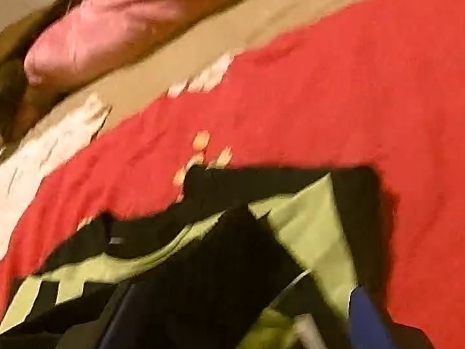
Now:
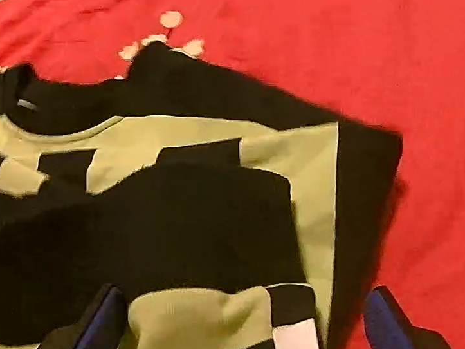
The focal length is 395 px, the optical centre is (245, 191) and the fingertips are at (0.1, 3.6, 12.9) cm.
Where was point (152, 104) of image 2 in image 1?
[207, 208]
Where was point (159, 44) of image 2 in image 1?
[198, 164]
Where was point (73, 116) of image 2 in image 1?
[154, 237]
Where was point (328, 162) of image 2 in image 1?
[329, 204]
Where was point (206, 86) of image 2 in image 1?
[241, 183]
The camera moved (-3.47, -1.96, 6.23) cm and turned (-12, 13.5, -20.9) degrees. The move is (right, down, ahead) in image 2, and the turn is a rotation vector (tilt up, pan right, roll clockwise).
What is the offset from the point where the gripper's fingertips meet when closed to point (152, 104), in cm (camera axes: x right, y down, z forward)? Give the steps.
In image 1: (207, 208)
Lens distortion: too large to triangulate
Depth ~ 21.1 cm
Right of the camera ~ -5.1 cm
Down from the camera ~ -4.8 cm
From the fingertips = (right, down, depth) - fingertips = (-5.1, -4.8, 21.1) - (0.1, 3.6, 12.9) = (-5.2, -8.4, 8.2) cm
Between the fingers? no
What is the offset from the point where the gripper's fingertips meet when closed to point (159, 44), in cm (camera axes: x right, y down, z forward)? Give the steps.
In image 1: (198, 164)
Lens distortion: too large to triangulate
Depth ~ 23.0 cm
Right of the camera ~ -5.3 cm
Down from the camera ~ -9.1 cm
From the fingertips = (right, down, depth) - fingertips = (-5.3, -9.1, 23.0) - (0.1, 3.6, 12.9) = (-5.4, -12.7, 10.1) cm
Between the fingers? no
